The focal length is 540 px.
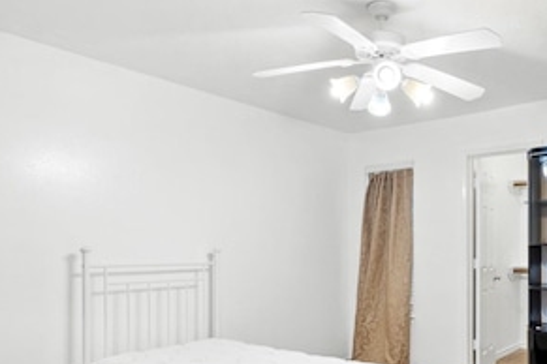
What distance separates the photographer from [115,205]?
157 inches

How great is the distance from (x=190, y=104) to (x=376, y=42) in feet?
6.98

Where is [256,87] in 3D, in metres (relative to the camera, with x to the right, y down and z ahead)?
(-0.09, -0.70, 4.32)

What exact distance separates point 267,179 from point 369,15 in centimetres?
225

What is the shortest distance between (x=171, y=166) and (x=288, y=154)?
1.19 metres

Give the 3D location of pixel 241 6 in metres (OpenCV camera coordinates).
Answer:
(-0.13, -0.88, 2.99)

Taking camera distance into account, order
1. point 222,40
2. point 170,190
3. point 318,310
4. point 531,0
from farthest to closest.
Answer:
point 318,310 > point 170,190 > point 222,40 > point 531,0

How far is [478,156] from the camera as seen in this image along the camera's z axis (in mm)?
4612

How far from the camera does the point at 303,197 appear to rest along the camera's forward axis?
519 centimetres

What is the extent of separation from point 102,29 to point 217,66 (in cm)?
73

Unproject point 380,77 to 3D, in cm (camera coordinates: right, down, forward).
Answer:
(53, -50, 264)

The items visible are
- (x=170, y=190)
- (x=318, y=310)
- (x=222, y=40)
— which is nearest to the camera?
(x=222, y=40)

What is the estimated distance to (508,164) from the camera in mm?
5708

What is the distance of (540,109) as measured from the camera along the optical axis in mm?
4163

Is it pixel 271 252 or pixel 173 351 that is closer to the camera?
pixel 173 351

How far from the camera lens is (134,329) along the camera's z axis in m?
3.97

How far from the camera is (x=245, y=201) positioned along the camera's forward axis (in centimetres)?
472

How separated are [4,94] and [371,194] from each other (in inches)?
122

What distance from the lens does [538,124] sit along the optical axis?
4163 mm

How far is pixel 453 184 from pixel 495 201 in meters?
0.93

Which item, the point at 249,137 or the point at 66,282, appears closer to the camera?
the point at 66,282

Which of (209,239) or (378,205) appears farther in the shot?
(378,205)

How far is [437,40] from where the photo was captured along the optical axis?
7.79 feet
